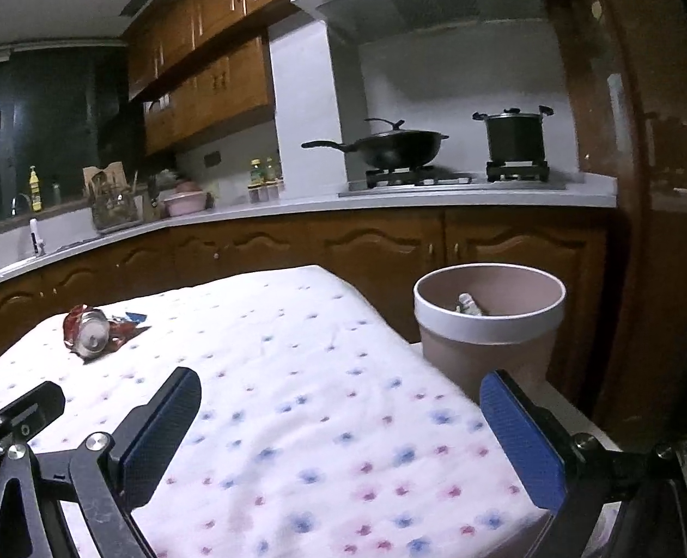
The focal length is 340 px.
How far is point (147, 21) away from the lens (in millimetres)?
1437

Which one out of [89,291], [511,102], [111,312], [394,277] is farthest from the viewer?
[89,291]

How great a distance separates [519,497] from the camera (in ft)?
0.463

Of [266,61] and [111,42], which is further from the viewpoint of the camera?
[111,42]

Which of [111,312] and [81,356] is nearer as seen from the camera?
[81,356]

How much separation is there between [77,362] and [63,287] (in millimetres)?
1124

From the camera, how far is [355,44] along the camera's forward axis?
1.296m

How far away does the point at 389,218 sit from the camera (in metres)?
0.943

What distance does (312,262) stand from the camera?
1130 millimetres

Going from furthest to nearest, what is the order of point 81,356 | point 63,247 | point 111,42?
point 111,42
point 63,247
point 81,356

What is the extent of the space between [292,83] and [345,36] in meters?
0.329

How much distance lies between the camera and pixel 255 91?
1352mm

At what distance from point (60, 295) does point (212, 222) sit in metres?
0.791

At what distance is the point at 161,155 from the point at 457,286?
2.354m

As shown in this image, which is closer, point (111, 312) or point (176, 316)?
point (176, 316)

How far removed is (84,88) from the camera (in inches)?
58.62

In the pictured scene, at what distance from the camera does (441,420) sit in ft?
0.723

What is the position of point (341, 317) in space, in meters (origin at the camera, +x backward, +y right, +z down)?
(-0.429, -0.002, 0.049)

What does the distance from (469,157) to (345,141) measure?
519 millimetres

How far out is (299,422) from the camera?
0.790 feet

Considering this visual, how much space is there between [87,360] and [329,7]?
53.28 inches

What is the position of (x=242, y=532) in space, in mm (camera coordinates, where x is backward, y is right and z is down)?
(-143, -56, 144)

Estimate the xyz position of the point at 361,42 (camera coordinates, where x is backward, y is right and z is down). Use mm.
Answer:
(-1289, 89, -1106)
